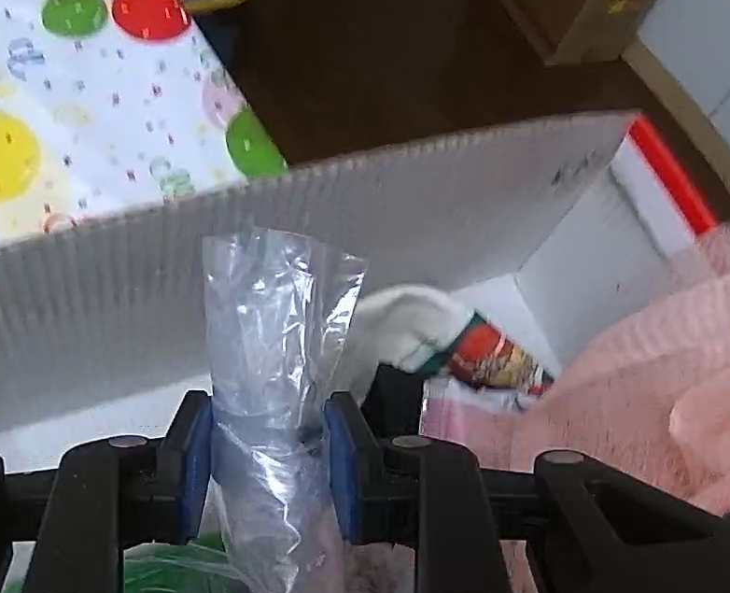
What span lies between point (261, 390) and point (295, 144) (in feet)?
3.729

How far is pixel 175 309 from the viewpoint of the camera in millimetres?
185

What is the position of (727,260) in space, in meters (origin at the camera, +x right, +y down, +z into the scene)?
(0.084, -0.007, 0.146)

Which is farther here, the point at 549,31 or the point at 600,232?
the point at 549,31

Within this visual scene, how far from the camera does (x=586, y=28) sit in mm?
1462

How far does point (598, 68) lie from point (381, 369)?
5.268ft

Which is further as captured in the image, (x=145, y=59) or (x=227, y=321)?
(x=145, y=59)

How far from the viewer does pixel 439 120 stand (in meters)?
1.364

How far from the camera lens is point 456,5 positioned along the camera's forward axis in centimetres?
157.8

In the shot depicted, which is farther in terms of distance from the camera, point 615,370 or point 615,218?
point 615,218

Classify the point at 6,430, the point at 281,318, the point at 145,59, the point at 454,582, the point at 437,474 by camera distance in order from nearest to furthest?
1. the point at 454,582
2. the point at 437,474
3. the point at 281,318
4. the point at 6,430
5. the point at 145,59

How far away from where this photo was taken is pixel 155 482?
94 mm

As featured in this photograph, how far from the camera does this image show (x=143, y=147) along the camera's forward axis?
278mm

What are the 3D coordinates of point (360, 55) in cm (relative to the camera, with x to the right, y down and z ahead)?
(-0.1, -49.7, 139.3)

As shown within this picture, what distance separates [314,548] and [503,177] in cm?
13.0

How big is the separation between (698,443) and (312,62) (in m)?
1.323

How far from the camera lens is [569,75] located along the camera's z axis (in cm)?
156.8

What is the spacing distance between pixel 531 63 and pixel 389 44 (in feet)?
1.174

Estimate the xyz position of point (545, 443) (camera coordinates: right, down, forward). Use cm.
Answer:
(4.2, 3.4, 15.6)

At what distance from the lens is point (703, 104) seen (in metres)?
1.513

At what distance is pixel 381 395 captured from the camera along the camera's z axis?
226mm

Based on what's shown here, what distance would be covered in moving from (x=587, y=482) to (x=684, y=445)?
0.175 ft

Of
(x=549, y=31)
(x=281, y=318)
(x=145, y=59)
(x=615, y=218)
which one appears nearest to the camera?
(x=281, y=318)
